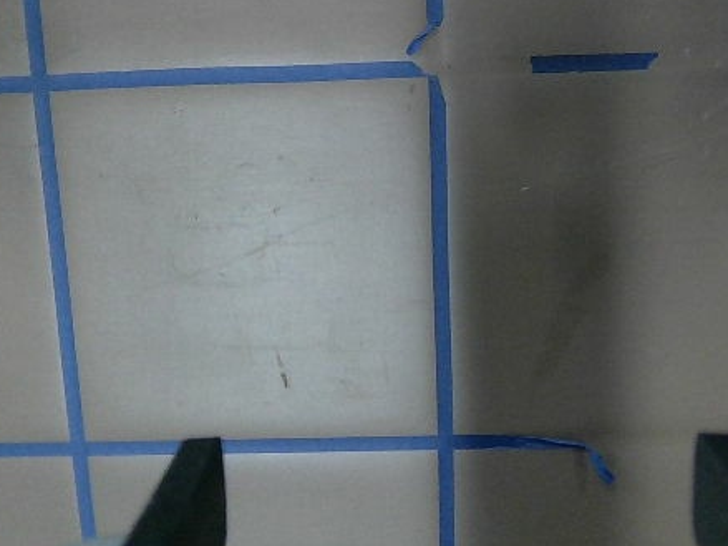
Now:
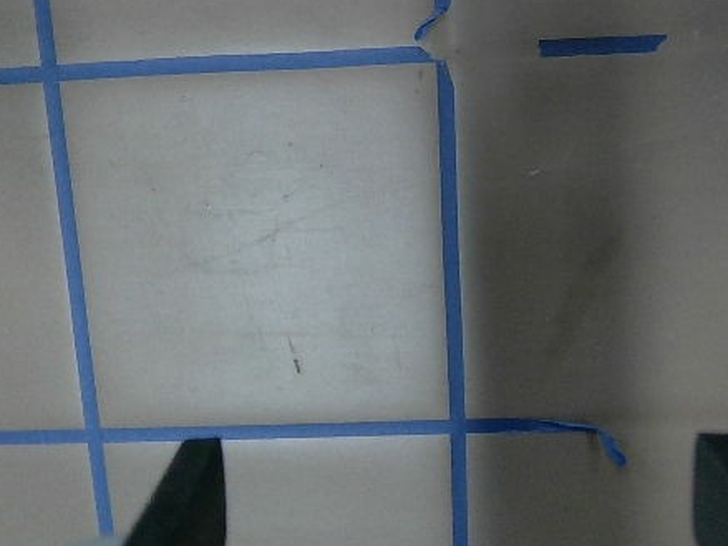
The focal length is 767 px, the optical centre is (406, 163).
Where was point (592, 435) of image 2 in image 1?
[580, 452]
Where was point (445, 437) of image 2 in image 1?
[432, 453]
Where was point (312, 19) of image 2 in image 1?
[304, 32]
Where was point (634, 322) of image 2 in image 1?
[623, 339]
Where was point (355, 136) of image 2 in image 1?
[346, 150]
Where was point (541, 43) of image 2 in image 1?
[532, 60]
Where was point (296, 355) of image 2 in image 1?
[283, 369]
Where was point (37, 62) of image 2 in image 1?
[27, 72]
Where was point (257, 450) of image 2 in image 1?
[244, 464]
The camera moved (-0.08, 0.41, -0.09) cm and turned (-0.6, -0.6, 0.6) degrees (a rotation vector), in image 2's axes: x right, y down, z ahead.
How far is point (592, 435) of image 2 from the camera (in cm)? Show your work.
Match in image 1: (580, 452)
Lens distortion: small
Corrected for the turn = (580, 452) rotated by (0.6, 0.6, -0.6) degrees = (591, 442)
Parallax in y = 442 - 435 = 7 px, too small to triangulate
Depth ≈ 49.6 cm
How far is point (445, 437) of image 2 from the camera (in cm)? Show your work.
Match in image 1: (432, 453)
Lens distortion: small
Corrected for the turn = (432, 453) rotated by (0.6, 0.6, -0.6) degrees = (443, 444)
Parallax in y = 444 - 437 = 7 px, too small to triangulate
Depth ≈ 50.1 cm
